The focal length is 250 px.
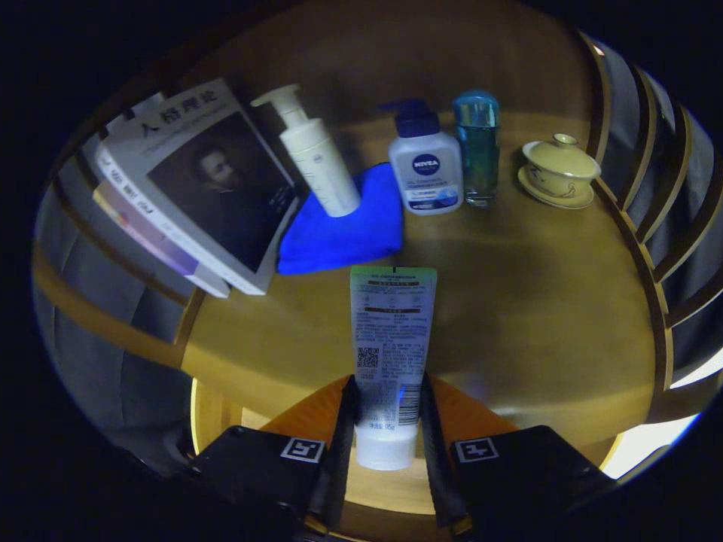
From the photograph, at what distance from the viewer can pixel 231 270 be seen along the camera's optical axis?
8.64 inches

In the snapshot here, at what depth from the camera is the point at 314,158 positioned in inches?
8.07

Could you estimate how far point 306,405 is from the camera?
0.099 meters

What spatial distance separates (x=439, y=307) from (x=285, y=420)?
5.74 inches

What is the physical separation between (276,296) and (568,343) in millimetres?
279

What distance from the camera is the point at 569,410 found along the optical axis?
0.096 meters

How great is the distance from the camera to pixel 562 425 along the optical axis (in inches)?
3.63

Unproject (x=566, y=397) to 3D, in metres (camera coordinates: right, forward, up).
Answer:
(0.140, 0.104, -0.102)

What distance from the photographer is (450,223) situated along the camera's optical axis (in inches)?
9.04

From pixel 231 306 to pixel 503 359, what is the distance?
296 mm

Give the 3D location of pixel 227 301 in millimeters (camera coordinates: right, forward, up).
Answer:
(-176, 286, -43)

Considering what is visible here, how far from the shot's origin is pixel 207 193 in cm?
18.6

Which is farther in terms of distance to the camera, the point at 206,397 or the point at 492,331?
the point at 206,397

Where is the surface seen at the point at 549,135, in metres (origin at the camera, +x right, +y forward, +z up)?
(0.207, 0.179, 0.188)

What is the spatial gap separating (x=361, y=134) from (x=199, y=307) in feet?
1.132

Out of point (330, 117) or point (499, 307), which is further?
point (330, 117)

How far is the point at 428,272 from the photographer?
10.7cm

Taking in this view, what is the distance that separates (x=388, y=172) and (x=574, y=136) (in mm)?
249

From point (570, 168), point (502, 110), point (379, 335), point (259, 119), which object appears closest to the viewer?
point (379, 335)

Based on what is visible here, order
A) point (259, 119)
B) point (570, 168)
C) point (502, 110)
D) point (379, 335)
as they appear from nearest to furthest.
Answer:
point (379, 335), point (570, 168), point (502, 110), point (259, 119)

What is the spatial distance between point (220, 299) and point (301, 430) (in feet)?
0.901

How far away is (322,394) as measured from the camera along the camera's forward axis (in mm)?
111

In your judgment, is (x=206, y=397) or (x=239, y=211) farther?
(x=206, y=397)
